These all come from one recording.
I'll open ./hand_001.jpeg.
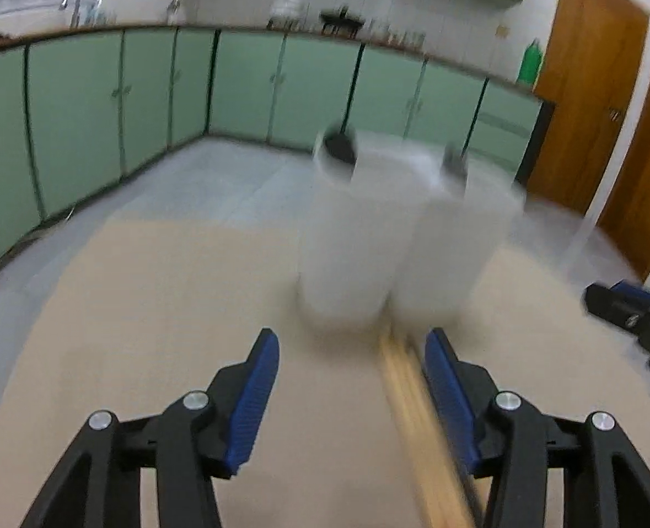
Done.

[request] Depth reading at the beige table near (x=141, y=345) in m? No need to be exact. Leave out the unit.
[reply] 0.2
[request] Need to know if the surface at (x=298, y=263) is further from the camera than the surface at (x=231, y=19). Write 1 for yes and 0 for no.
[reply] 0
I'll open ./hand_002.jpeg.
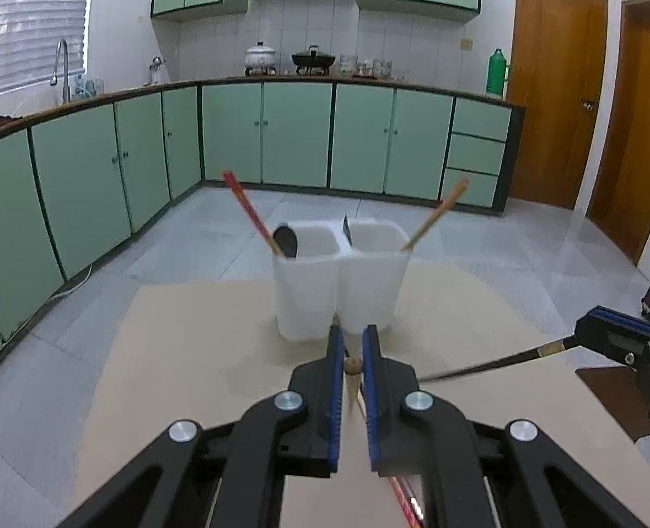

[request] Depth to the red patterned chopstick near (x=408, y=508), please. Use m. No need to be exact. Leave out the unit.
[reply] 0.2
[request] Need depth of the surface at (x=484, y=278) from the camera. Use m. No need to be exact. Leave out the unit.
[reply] 1.4
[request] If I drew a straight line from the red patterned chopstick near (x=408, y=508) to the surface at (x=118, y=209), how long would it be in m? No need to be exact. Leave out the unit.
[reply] 1.7
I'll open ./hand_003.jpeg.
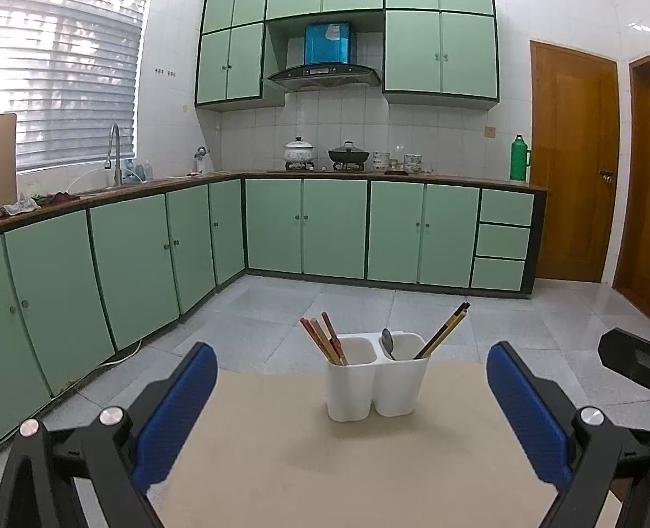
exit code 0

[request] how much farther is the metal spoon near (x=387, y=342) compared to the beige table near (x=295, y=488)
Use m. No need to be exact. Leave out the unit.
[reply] 0.1
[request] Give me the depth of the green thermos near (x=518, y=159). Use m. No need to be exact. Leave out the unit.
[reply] 1.9
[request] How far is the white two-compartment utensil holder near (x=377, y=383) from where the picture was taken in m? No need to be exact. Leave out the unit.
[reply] 0.5
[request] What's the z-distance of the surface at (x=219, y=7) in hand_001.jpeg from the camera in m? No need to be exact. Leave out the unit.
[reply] 2.0
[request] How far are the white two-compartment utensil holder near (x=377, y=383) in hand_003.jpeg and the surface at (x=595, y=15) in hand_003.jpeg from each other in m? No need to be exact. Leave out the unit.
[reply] 3.4
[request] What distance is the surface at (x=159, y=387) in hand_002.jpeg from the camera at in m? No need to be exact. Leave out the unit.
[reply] 0.3
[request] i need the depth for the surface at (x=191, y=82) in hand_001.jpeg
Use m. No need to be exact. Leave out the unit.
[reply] 1.7
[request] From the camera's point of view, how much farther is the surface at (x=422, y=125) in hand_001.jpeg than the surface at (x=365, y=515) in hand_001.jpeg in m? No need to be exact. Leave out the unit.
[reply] 1.6
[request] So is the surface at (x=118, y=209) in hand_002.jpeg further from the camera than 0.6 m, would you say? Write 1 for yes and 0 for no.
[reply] 1
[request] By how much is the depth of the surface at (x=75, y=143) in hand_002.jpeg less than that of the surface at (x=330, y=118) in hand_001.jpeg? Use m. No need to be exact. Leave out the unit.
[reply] 0.8
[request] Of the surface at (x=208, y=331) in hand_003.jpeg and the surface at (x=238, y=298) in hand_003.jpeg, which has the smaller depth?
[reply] surface at (x=208, y=331) in hand_003.jpeg
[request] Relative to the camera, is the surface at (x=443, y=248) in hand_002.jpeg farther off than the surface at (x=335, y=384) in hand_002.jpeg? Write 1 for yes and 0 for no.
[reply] 1
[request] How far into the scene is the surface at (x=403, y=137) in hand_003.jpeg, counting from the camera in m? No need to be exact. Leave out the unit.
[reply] 2.5
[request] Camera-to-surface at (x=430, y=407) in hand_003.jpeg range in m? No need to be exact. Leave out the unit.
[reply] 0.5
